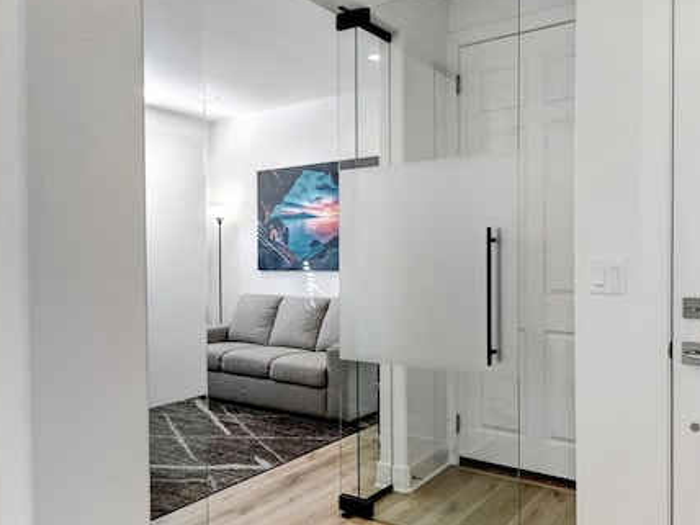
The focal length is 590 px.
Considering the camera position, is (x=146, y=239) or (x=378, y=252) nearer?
(x=146, y=239)

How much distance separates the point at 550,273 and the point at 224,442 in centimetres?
239

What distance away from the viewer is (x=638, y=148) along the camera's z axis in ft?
5.92

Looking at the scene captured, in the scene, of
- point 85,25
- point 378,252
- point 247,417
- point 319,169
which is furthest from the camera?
point 319,169

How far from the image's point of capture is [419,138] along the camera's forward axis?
2.56 meters

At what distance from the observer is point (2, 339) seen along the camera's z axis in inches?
64.9

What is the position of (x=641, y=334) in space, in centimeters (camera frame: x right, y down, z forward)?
(92, 23, 180)

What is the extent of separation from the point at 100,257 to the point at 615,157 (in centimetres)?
162

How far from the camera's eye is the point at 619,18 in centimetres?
184

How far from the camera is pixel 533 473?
3067 millimetres

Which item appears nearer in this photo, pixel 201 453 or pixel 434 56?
pixel 201 453

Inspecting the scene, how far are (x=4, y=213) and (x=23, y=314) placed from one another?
285mm

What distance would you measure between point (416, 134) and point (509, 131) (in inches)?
16.9

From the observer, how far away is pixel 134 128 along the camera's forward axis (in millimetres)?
1855

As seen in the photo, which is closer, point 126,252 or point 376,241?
point 126,252

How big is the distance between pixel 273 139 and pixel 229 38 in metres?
1.89

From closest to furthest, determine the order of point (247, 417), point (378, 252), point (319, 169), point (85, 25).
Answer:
point (85, 25), point (378, 252), point (247, 417), point (319, 169)

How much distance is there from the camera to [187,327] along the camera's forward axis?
2.20 metres

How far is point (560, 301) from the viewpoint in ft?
9.82

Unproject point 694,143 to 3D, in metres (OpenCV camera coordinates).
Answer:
(1.04, -0.36, 1.72)

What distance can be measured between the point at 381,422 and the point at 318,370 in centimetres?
177

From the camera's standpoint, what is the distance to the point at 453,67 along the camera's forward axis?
2.57 m

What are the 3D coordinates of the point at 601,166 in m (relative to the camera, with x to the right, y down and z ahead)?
(0.82, -0.32, 1.88)
